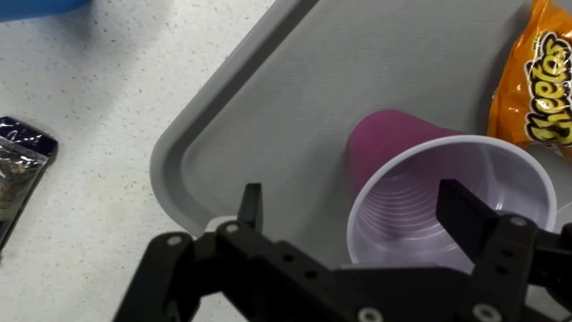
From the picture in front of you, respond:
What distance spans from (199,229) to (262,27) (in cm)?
17.0

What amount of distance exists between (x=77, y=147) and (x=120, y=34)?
0.103 metres

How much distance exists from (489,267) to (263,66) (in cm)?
19.7

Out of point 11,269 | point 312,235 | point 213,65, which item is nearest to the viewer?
point 213,65

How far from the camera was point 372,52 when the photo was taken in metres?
0.235

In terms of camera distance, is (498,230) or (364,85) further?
(364,85)

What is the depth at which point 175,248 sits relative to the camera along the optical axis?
0.334 ft

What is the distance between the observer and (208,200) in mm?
286

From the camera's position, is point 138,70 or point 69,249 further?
point 69,249

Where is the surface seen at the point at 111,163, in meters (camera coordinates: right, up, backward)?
(-0.151, -0.006, -0.277)

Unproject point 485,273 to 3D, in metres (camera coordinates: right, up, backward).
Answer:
(0.048, -0.029, -0.080)

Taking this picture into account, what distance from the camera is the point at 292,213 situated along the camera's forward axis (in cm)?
28.9

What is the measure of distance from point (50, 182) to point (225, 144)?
16.0cm

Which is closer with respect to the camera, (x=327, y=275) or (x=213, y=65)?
(x=327, y=275)

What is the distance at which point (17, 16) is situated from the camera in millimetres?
179

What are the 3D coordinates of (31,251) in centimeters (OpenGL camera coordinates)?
(-24.7, -9.0, -31.3)

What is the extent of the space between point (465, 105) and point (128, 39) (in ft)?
0.838

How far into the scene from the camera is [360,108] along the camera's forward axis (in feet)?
0.823

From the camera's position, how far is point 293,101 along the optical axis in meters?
0.250

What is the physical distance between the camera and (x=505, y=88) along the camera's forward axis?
8.53 inches

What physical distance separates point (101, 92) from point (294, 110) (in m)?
0.150

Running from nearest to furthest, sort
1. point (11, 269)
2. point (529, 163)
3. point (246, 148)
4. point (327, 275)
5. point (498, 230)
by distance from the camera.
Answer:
point (327, 275) < point (498, 230) < point (529, 163) < point (246, 148) < point (11, 269)

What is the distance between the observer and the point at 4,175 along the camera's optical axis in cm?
26.2
